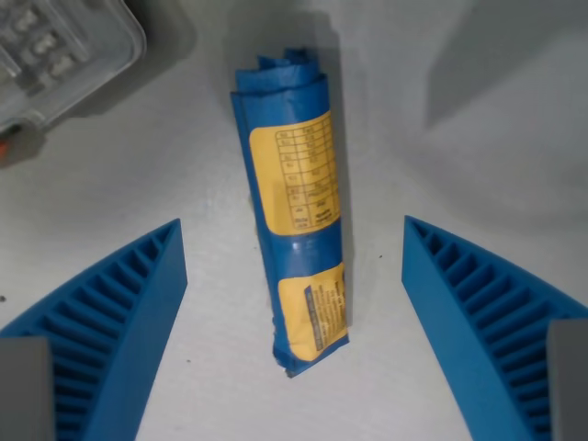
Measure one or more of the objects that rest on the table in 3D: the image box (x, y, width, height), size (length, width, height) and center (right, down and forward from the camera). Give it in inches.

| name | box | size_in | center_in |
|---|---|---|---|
| blue folded wrapper | [232, 49, 116, 327] | [5.8, 1.5, 1.1] | [0.1, 0.0, 9.9] |

